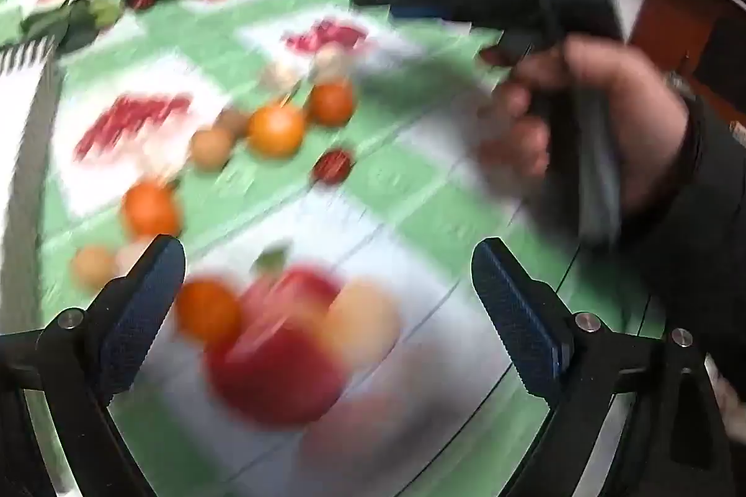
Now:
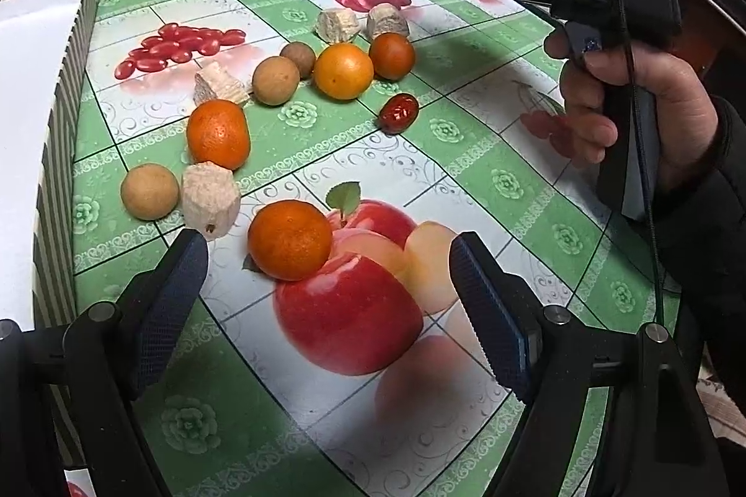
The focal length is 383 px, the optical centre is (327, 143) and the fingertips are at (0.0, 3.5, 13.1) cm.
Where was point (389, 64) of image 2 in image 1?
[326, 114]
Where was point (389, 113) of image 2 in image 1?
[319, 169]
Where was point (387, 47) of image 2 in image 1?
[323, 96]
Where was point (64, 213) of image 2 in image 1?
[26, 291]
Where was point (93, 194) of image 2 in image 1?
[53, 271]
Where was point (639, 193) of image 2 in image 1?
[595, 212]
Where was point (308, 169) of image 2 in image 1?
[239, 236]
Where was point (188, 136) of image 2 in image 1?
[122, 211]
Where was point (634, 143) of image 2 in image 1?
[585, 156]
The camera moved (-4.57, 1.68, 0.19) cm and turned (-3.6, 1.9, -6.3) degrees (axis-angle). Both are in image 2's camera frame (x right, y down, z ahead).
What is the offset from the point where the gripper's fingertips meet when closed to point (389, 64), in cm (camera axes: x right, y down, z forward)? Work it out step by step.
Match in image 1: (326, 114)
Lens distortion: small
Without the rotation = (326, 114) rotated by (3.6, -1.9, 6.3) degrees = (318, 89)
Disparity in x = 318 - 389 = -71 px
Pixels from centre = 318 - 327 = -9 px
Depth = (focal length · move right - pixels from centre · move ahead) / disparity = (383 · (-4.57) - (-9) · 0.19) / (-71) = (-1750.31 - (-1.71)) / (-71) = -1748.6 / (-71) = 24.6 cm
Right of the camera ≈ 4.1 cm
Down from the camera ≈ -5.2 cm
From the fingertips = (right, down, depth) - fingertips = (4.1, -5.2, 24.6) - (0.0, 3.5, 13.1) = (4.1, -8.7, 11.5) cm
If I closed now, would that point be between the fingertips? no
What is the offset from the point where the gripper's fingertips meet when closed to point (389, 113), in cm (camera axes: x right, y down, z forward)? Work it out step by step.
Match in image 1: (319, 169)
Lens distortion: small
Without the rotation = (319, 169) rotated by (3.6, -1.9, 6.3) degrees = (305, 143)
Disparity in x = 305 - 389 = -84 px
Pixels from centre = 305 - 327 = -22 px
Depth = (focal length · move right - pixels from centre · move ahead) / disparity = (383 · (-4.57) - (-22) · 0.19) / (-84) = (-1750.31 - (-4.18)) / (-84) = -1746.13 / (-84) = 20.8 cm
Right of the camera = (x - centre x) · depth / focal length = (389 - 327) · 20.8 / 383 = 3.4 cm
Down from the camera = (y - centre y) · depth / focal length = (113 - 143) · 20.8 / 383 = -1.6 cm
From the fingertips = (right, down, depth) - fingertips = (3.4, -1.6, 20.8) - (0.0, 3.5, 13.1) = (3.4, -5.1, 7.7) cm
If I closed now, would that point be between the fingertips? no
